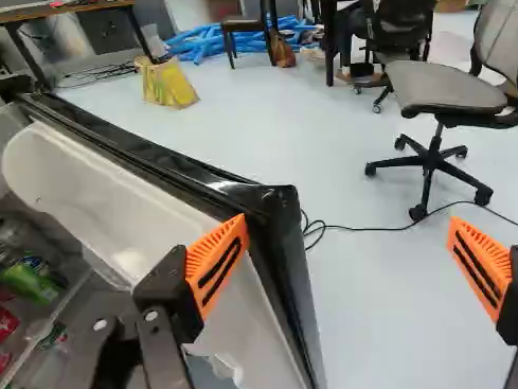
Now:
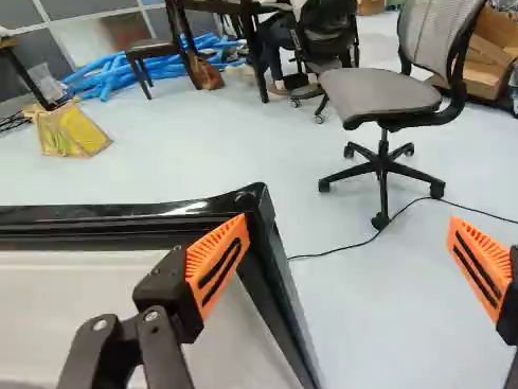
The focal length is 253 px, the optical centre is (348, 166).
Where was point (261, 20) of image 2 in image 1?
[340, 7]
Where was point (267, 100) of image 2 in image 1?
[332, 84]
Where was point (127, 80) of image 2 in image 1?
[217, 48]
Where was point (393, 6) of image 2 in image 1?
[476, 6]
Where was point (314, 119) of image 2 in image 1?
[372, 107]
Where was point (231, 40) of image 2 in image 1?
[309, 24]
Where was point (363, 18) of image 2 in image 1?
[442, 15]
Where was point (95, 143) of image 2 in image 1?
[186, 98]
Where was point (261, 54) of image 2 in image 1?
[334, 39]
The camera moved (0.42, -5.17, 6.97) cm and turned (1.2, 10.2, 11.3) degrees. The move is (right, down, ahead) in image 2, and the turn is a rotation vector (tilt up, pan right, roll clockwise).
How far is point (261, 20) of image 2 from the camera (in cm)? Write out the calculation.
In image 1: (340, 7)
Lens distortion: small
With the camera's turn undone = (340, 7) rotated by (-1.2, -10.2, -11.3) degrees = (263, 18)
Parallax in x = 263 - 261 = 2 px, too small to triangulate
Depth by eye ≈ 213.0 cm
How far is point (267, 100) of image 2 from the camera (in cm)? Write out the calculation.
In image 1: (332, 84)
Lens distortion: small
With the camera's turn undone = (332, 84) rotated by (-1.2, -10.2, -11.3) degrees = (270, 97)
Parallax in x = 270 - 267 = 3 px, too small to triangulate
Depth by eye ≈ 228.0 cm
